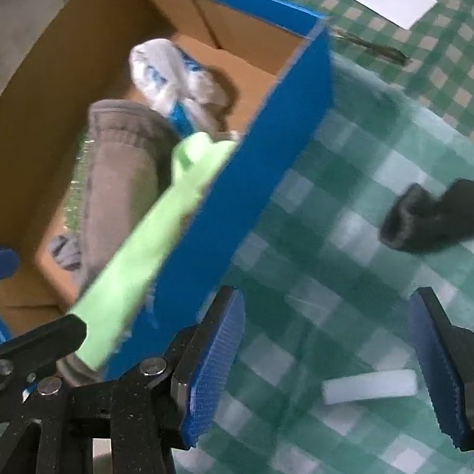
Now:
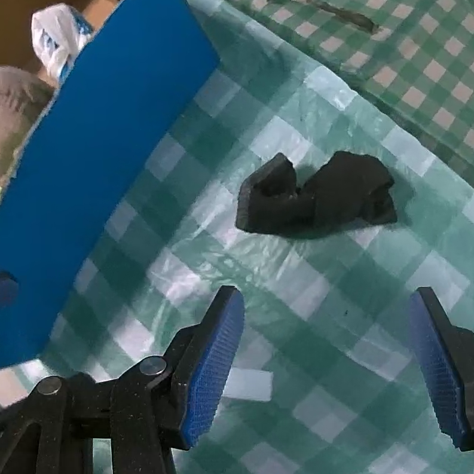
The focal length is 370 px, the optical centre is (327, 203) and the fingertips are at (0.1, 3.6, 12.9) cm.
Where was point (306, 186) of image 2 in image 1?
[437, 209]
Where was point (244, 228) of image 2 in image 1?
[399, 247]
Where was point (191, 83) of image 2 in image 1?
[311, 122]
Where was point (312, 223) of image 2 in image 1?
[448, 239]
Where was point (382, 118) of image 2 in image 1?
out of view
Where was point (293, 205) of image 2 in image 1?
[437, 225]
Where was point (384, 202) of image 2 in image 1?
out of view
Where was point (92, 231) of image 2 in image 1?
[219, 265]
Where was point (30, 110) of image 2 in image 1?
[150, 145]
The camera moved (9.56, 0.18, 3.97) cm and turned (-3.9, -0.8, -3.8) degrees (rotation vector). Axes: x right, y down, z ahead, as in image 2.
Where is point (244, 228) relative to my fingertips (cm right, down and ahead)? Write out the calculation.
Match in image 1: (399, 247)
Lens distortion: small
Without the rotation = (399, 247) rotated by (3.9, 0.8, 3.8) degrees = (402, 227)
Parallax in x = 402 − 244 = 158 px
Pixels from centre = 402 − 327 = 75 px
Depth = (focal length × move right − pixels from centre × move ahead) / parallax = (370 × 9.56 − 75 × 3.97) / 158 = (3537.2 − 297.75) / 158 = 3239.45 / 158 = 20.5 cm
Right of the camera = (x − centre x) × depth / focal length = (244 − 327) × 20.5 / 370 = -4.6 cm
Down from the camera = (y − centre y) × depth / focal length = (228 − 203) × 20.5 / 370 = 1.4 cm
Offset = (right, down, depth) − fingertips = (-4.6, 1.4, 20.5) − (0.1, 3.6, 12.9) = (-4.7, -2.2, 7.6) cm
Between the fingers? no
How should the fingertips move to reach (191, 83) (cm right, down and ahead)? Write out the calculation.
Match in image 1: (311, 122)
Lens distortion: too large to triangulate
Estimated depth ≈ 23.8 cm
Right of the camera ≈ -9.5 cm
Down from the camera ≈ -8.4 cm
Offset = (right, down, depth) − fingertips = (-9.5, -8.4, 23.8) − (0.1, 3.6, 12.9) = (-9.6, -12.0, 10.9) cm
Between the fingers? no
